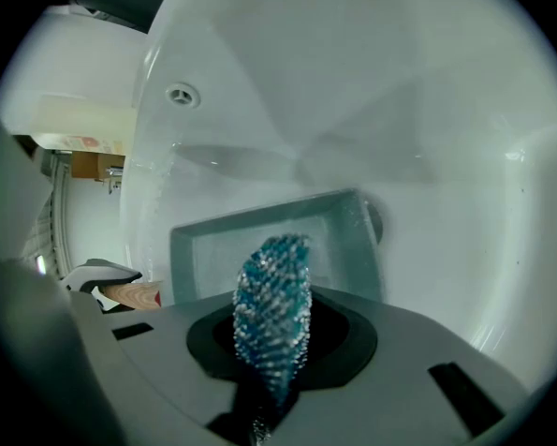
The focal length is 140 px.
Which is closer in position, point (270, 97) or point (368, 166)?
point (270, 97)

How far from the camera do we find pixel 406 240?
0.091 m

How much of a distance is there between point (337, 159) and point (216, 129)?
0.375 feet

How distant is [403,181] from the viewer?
0.288 feet

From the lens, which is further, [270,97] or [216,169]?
[216,169]

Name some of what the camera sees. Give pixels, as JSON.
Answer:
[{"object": "blue scrubber", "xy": [273, 302]}, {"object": "small round fitting", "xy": [182, 96]}]

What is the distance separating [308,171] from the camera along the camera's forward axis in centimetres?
13.5

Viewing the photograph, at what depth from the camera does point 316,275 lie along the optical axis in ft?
0.431

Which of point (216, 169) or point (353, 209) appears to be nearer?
point (353, 209)

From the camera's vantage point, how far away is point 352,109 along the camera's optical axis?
0.065 meters

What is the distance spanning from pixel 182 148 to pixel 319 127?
0.540 ft

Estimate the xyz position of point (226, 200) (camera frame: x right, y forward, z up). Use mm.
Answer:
(-68, 177, 28)

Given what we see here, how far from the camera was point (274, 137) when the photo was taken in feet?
0.374

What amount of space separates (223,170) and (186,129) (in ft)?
0.230

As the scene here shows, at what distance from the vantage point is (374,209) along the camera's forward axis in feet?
0.344

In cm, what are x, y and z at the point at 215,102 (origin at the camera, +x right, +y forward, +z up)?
(-4.6, 7.7, 8.5)

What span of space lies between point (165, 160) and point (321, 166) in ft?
0.734

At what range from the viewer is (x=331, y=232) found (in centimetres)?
13.3
